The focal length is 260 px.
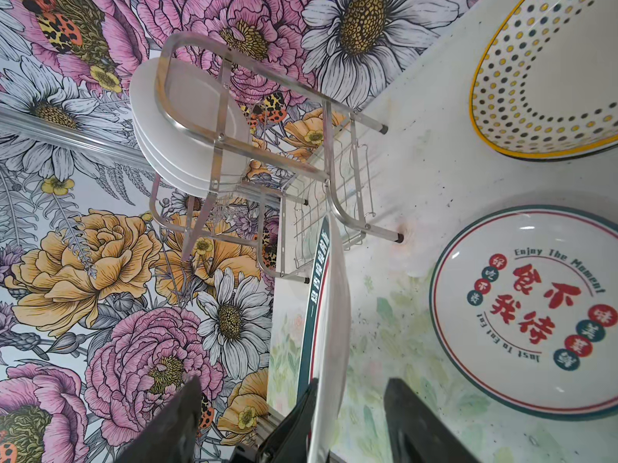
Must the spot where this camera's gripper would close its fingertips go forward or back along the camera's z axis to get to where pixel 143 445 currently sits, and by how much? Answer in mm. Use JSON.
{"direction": "back", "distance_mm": 32}

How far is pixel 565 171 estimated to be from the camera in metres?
0.306

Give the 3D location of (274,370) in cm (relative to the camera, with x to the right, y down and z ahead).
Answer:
(-11.0, 40.3, 77.4)

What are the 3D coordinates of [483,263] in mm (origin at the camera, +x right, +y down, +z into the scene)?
(218, 39, 341)

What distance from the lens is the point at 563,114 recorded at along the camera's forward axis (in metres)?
0.293

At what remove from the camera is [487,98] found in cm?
35.2

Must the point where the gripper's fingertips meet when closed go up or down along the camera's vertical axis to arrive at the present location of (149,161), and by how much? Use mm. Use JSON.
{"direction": "up", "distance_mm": 144}

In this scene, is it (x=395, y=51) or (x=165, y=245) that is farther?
(x=165, y=245)

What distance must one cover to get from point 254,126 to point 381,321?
56.1 centimetres

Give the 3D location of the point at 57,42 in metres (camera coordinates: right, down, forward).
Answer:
(-0.508, -0.357, 0.513)

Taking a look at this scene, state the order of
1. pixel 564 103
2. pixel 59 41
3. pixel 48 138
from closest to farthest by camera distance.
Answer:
pixel 564 103 < pixel 59 41 < pixel 48 138

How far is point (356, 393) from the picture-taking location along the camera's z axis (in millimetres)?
483

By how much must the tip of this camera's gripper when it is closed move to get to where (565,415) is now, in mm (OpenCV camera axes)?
(240, 102, 153)

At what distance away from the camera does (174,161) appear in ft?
1.082

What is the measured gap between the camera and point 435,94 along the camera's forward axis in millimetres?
474

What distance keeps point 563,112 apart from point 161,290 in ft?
2.960

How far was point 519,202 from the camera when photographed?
1.099ft

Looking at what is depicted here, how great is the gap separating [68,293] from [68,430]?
0.315 meters

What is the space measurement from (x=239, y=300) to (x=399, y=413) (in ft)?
2.834

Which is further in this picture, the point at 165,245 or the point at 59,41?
the point at 165,245

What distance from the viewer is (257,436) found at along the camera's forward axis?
789 millimetres

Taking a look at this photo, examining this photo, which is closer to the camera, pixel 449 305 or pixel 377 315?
pixel 449 305

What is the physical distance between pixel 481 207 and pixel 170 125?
1.386ft

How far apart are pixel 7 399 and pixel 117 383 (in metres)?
0.214

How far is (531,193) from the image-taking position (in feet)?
1.072

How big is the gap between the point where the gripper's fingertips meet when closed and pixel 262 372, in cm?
87.5

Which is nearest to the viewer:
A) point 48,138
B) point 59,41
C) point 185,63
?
point 185,63
